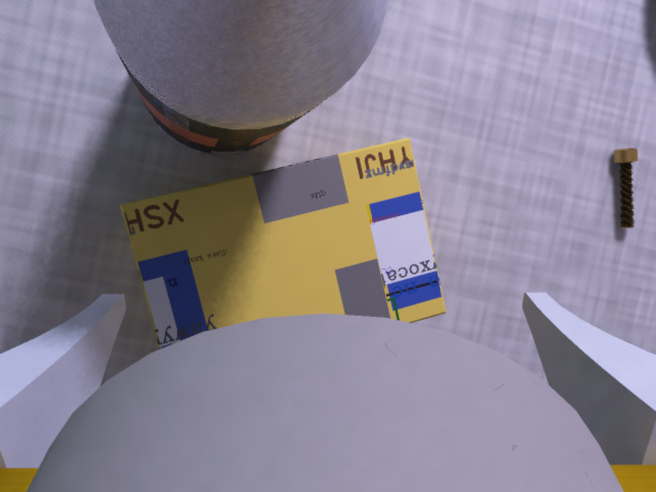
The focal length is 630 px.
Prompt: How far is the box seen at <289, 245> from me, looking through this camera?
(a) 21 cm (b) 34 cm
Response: a

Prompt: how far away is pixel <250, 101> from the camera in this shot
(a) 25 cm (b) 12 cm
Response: b

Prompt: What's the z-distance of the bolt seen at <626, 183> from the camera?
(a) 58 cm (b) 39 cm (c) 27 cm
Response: c

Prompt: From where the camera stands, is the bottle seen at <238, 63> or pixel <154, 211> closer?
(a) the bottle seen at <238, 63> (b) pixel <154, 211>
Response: a

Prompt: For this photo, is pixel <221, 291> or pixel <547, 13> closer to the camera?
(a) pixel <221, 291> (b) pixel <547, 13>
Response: a

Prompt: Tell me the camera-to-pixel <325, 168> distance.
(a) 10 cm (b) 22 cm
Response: b

